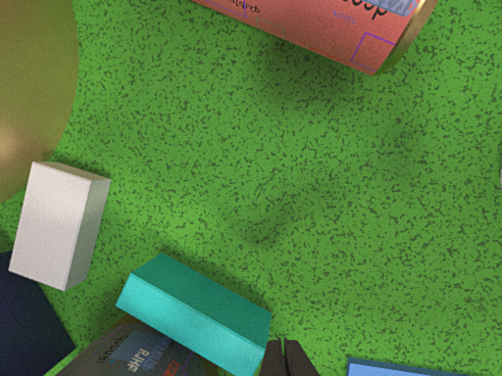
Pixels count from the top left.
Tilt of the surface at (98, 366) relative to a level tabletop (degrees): 90°
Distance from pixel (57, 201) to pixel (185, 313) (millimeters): 81 mm
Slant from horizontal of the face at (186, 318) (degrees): 0°
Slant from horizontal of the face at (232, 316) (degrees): 90°
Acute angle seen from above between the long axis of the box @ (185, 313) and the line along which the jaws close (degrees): 27°
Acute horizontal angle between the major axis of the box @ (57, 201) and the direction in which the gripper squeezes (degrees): 73°
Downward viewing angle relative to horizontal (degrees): 82°
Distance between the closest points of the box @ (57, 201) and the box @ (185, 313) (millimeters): 33 mm
